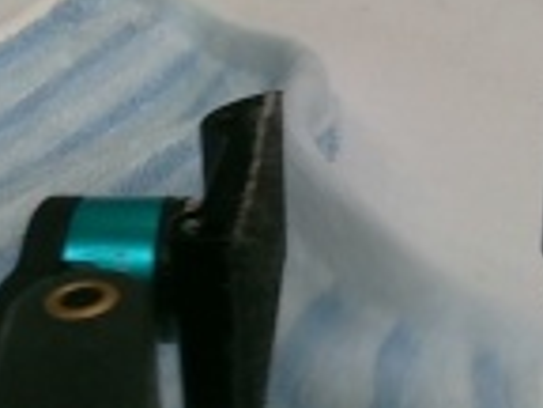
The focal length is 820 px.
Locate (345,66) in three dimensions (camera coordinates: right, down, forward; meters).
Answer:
(0.021, -0.039, 0.227)

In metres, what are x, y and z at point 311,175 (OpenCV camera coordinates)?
(0.010, -0.007, 0.207)

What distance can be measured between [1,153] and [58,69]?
30 mm

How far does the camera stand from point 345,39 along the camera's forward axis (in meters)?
0.233

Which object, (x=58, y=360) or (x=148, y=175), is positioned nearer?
(x=58, y=360)

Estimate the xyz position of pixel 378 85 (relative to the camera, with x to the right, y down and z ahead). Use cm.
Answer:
(3.0, -3.3, 22.3)

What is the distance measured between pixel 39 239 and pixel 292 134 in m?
0.136

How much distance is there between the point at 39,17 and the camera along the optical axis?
0.236 metres

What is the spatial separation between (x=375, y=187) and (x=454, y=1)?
7.3 cm

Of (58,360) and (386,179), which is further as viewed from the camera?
(386,179)

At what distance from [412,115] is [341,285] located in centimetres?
5.5

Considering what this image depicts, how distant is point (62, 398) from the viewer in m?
0.061

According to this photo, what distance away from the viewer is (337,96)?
0.221 m

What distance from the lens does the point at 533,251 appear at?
19.6 cm

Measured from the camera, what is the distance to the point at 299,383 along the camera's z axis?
17.9 cm

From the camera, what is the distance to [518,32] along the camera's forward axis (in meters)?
0.235

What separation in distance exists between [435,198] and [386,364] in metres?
0.046

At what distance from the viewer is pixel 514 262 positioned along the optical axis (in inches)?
7.65

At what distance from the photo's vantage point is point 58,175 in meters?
0.207
